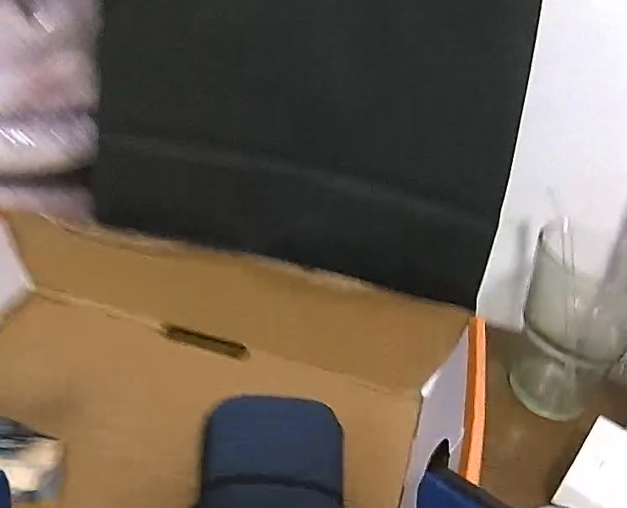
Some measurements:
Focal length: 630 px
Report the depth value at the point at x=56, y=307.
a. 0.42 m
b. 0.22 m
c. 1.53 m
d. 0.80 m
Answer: a
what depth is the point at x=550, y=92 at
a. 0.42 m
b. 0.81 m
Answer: a
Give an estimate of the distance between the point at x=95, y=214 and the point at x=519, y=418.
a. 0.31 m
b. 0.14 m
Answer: a
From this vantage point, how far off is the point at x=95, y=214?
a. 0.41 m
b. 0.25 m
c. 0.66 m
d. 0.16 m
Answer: a
